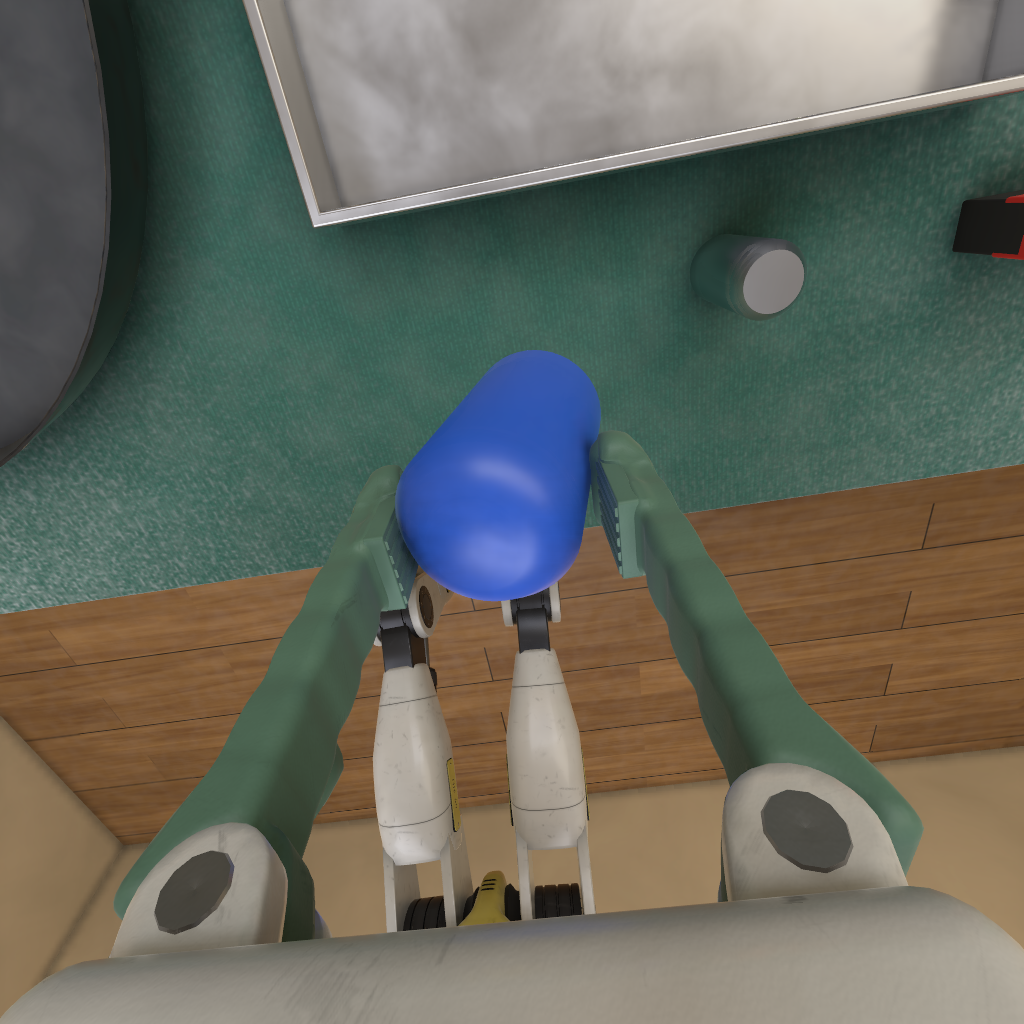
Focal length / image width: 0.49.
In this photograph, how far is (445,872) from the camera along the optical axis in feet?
2.285

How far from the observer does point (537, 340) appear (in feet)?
1.311

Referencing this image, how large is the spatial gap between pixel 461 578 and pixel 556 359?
100 mm

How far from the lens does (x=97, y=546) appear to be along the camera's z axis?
19.12 inches

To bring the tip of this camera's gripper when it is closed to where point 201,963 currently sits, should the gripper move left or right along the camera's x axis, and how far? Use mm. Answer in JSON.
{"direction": "left", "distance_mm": 29}

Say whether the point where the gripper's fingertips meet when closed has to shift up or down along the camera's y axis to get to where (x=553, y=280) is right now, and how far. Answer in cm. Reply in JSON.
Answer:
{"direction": "up", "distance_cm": 16.1}

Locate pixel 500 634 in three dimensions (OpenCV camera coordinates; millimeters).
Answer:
(-33, 353, 1522)

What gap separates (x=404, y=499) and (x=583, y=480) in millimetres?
51

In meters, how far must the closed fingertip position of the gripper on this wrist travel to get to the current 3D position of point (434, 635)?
1.409

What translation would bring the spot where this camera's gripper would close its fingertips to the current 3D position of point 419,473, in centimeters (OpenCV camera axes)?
(-2.2, -0.5, -3.8)

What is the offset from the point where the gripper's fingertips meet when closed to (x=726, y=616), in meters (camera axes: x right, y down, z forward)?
(0.042, 0.025, -0.078)

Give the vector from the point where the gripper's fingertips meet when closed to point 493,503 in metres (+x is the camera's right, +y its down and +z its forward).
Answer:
(-0.003, 0.003, -0.046)

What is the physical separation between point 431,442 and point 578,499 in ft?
0.138

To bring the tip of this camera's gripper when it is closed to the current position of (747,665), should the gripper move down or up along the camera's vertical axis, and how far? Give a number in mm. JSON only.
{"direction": "down", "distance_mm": 31}

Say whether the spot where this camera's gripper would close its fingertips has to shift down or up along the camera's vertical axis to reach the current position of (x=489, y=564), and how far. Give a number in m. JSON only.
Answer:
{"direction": "down", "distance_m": 0.019}

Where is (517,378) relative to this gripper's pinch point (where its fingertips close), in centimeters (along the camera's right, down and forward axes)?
(0.4, -3.9, -0.1)

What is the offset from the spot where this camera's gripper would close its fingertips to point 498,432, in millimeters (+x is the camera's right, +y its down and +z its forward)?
(-1, -15, -41)

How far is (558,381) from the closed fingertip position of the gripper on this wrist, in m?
0.044

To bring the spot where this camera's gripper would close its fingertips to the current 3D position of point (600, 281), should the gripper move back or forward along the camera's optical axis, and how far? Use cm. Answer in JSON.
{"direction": "forward", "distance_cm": 20.3}

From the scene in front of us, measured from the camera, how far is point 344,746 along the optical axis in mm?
1756
